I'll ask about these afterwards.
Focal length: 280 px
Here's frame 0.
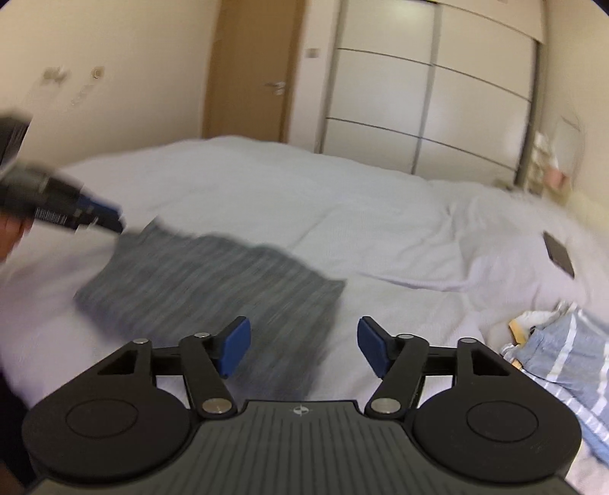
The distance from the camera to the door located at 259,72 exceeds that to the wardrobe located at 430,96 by thirty-six centimetres.
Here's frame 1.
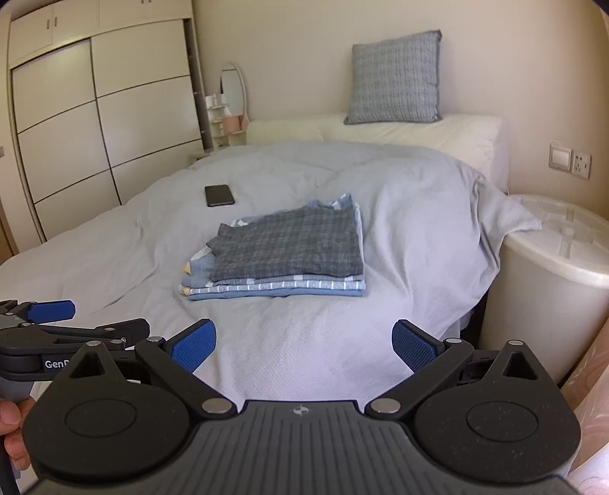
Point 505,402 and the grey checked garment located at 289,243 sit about forty-four centimetres from each other.
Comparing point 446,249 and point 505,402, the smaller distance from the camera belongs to point 505,402.
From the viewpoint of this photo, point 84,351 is seven centimetres away.
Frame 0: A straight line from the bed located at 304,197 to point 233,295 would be fifty centimetres long.
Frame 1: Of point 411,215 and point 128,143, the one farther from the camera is point 128,143.
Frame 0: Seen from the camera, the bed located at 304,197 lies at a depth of seventy-one centimetres.
